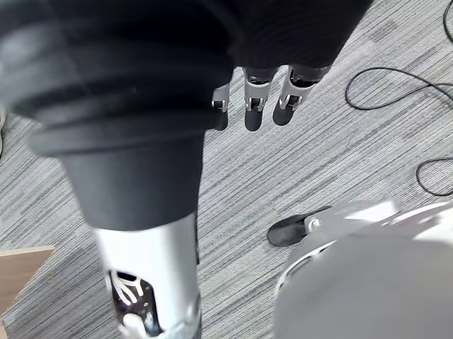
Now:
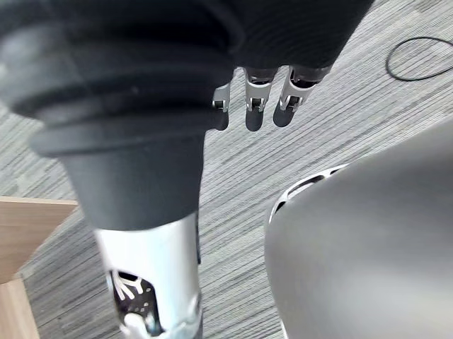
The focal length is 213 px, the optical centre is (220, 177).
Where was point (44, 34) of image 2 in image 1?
on the gripper
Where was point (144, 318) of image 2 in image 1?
moved
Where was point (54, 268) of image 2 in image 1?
[36, 314]
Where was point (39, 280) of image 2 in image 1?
[22, 326]
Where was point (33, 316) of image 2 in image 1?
out of view
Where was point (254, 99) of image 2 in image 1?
on the gripper
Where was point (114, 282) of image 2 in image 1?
on the gripper
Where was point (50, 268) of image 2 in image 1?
[32, 314]
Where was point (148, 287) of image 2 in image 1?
moved
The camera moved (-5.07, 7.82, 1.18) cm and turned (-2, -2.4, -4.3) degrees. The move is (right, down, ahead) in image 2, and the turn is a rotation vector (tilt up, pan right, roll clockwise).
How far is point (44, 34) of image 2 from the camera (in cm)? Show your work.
Match in image 1: it moves with the camera, so can't triangulate
Depth by eye ≈ 4.1 cm
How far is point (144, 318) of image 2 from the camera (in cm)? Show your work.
Match in image 1: it moved, so can't triangulate
Depth by eye ≈ 6.2 cm
